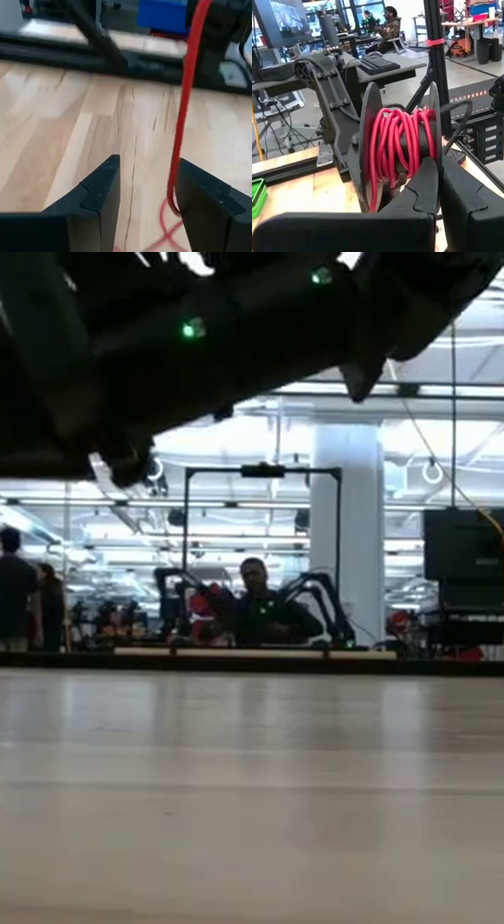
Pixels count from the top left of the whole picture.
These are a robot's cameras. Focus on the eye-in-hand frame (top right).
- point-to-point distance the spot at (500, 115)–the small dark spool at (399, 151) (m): 0.80
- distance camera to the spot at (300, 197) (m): 0.68
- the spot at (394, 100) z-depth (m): 3.48
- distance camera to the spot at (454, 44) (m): 5.02
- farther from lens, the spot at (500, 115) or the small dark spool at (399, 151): spot at (500, 115)
